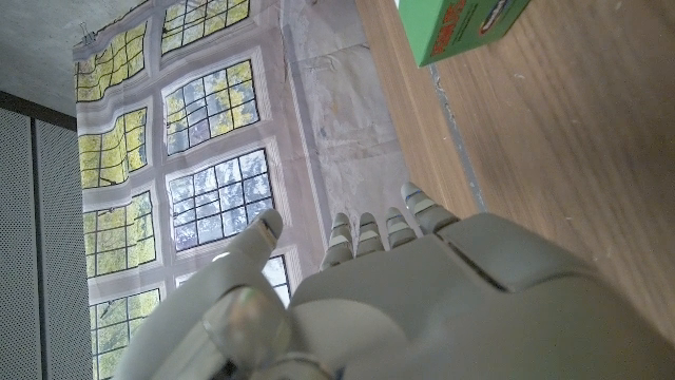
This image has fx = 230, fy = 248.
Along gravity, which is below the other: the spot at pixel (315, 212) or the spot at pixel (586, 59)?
the spot at pixel (586, 59)
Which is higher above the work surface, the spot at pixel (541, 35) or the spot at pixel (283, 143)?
the spot at pixel (283, 143)
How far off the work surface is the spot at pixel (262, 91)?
about 27.4 centimeters
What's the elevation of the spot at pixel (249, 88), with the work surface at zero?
about 30.7 centimeters
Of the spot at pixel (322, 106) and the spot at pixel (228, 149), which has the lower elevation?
the spot at pixel (322, 106)
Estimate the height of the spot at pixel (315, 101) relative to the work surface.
about 15.5 centimeters
